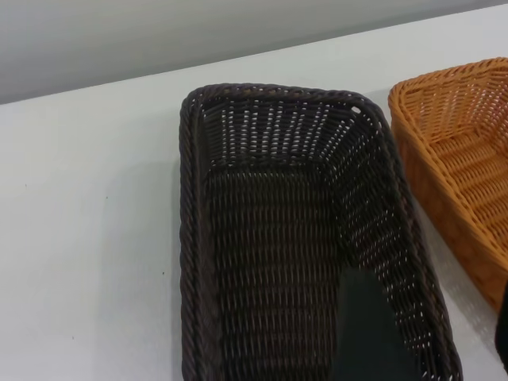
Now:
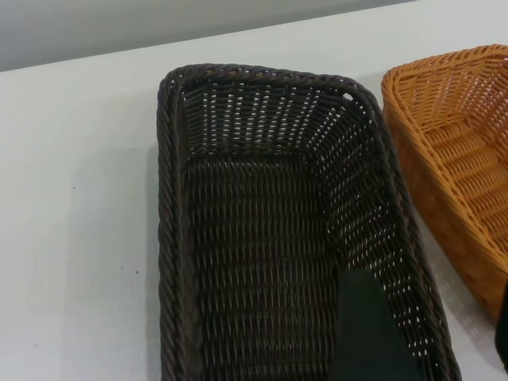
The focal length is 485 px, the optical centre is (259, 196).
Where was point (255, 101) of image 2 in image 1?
[270, 116]
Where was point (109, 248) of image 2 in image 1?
[138, 252]
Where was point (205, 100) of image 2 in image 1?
[223, 116]
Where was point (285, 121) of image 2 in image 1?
[298, 134]
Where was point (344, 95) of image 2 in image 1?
[353, 109]
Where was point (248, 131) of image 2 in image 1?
[263, 144]
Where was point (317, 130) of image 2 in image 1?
[329, 142]
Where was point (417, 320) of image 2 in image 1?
[421, 314]
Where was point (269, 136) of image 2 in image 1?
[284, 148]
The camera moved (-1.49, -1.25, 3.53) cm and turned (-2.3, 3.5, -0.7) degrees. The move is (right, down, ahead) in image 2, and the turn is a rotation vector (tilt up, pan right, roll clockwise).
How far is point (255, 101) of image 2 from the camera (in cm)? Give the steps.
Match in image 1: (270, 116)
Lens distortion: small
Without the rotation = (270, 116) rotated by (2.3, -3.5, 0.7) degrees = (241, 96)
Shift in x = 241 - 255 = -14 px
Pixels from centre = 241 - 259 = -18 px
Depth = (focal length · move right - pixels from centre · move ahead) / shift = (485 · (-1.49) - (-18) · 3.53) / (-14) = (-722.65 - (-63.54)) / (-14) = -659.11 / (-14) = 47.1 cm
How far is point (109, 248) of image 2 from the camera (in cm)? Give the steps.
Match in image 1: (138, 252)
Lens distortion: small
Without the rotation = (138, 252) rotated by (2.3, -3.5, 0.7) degrees = (106, 231)
Shift in y = 231 - 248 = -17 px
Pixels from centre = 231 - 196 = 35 px
Depth = (focal length · move down - pixels from centre · move ahead) / shift = (485 · (-1.25) - 35 · 3.53) / (-17) = (-606.25 - 123.55) / (-17) = -729.8 / (-17) = 42.9 cm
